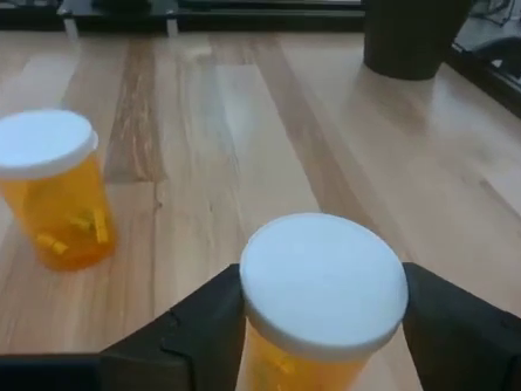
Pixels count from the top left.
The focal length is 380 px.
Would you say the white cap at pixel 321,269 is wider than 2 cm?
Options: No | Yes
Yes
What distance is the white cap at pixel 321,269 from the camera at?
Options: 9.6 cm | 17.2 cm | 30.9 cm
9.6 cm
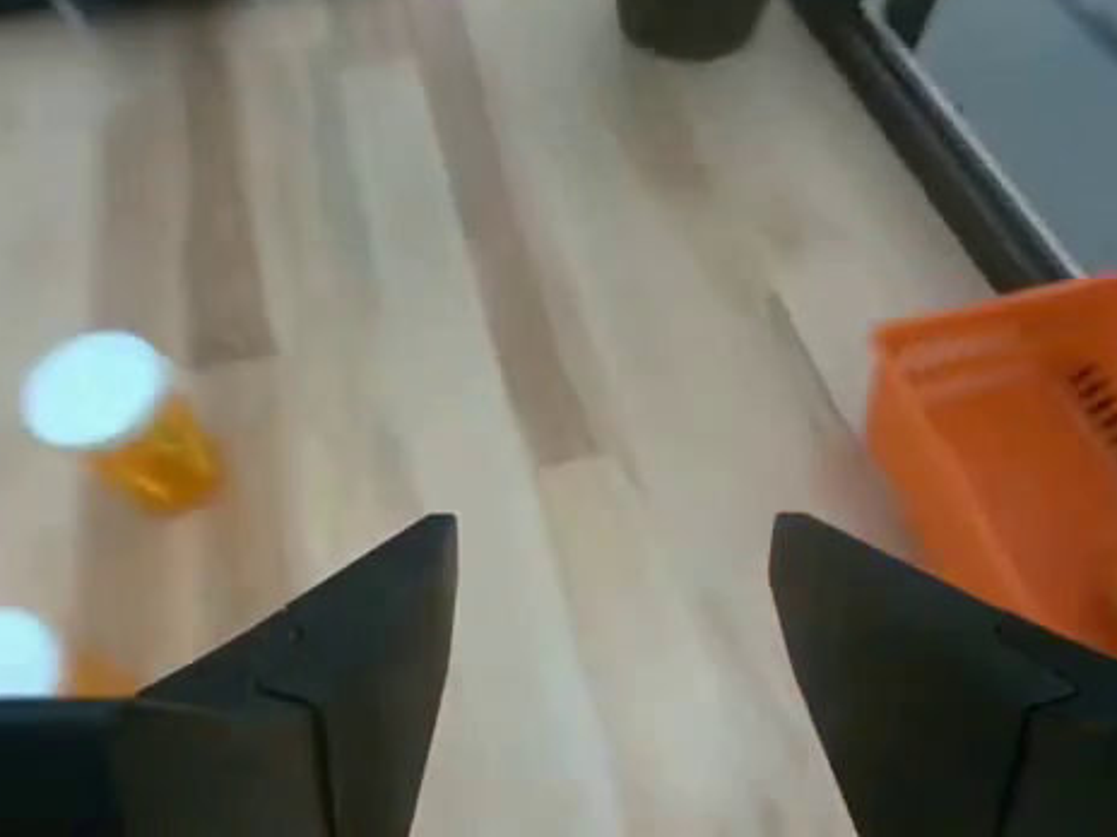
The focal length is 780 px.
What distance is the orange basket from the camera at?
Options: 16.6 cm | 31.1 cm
31.1 cm
